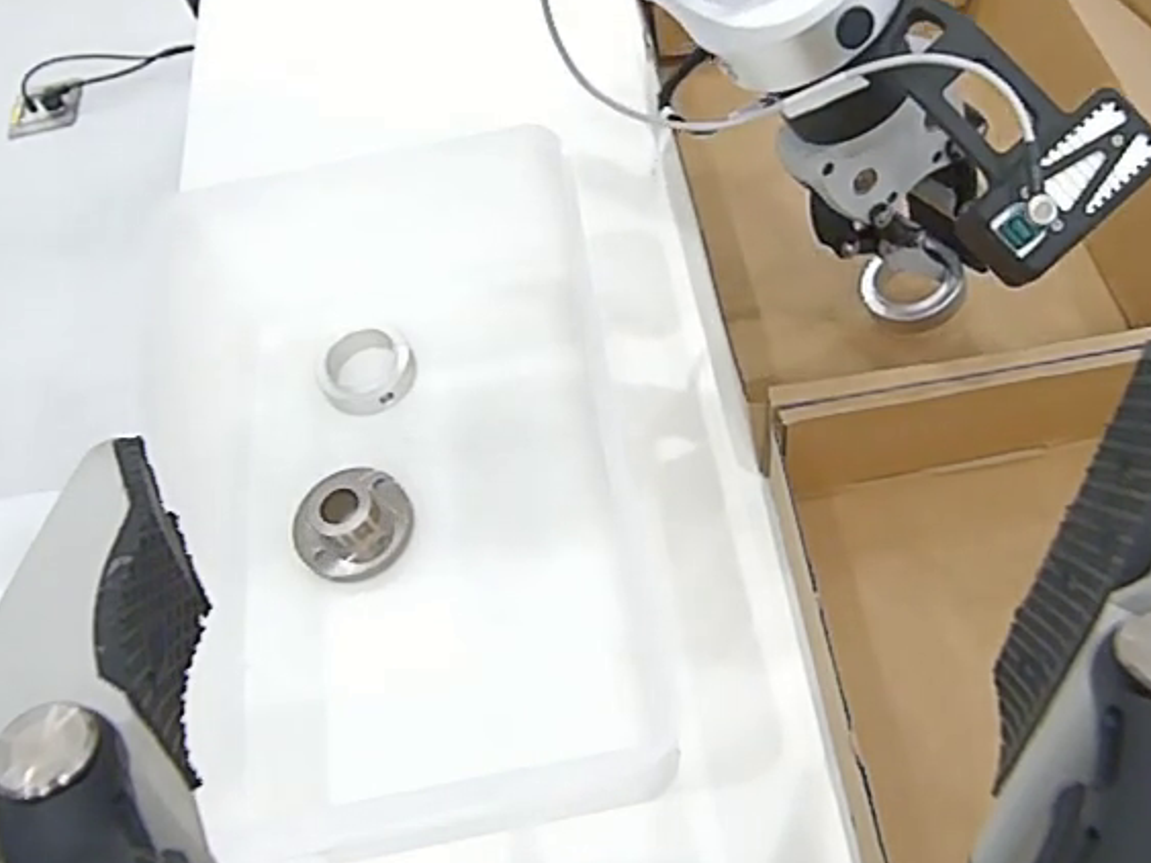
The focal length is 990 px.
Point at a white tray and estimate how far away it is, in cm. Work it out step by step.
Position in the image: (497, 682)
Endpoints: (333, 166), (458, 835)
Apparent size = sqrt((458 - 333)^2 + (835 - 166)^2) = 681 px
Physical size: about 30.9 cm
Distance from the camera = focal length * physical size / apparent size = 990 * 30.9 / 681 = 44.9 cm
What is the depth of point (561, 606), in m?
0.443
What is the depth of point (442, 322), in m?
0.529
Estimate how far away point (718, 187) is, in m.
0.565
